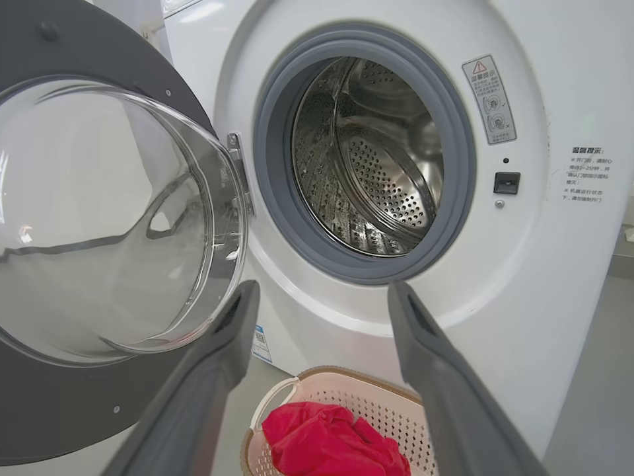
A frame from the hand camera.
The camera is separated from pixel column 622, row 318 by eight hundred four millimetres.
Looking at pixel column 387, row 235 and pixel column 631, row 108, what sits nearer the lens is pixel column 631, row 108.
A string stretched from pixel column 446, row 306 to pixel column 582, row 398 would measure four hundred fifty-five millimetres.
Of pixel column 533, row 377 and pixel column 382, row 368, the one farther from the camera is pixel column 382, row 368.
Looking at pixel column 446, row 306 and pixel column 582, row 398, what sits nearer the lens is pixel column 446, row 306.
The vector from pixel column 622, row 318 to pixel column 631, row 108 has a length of eight hundred thirty millimetres.
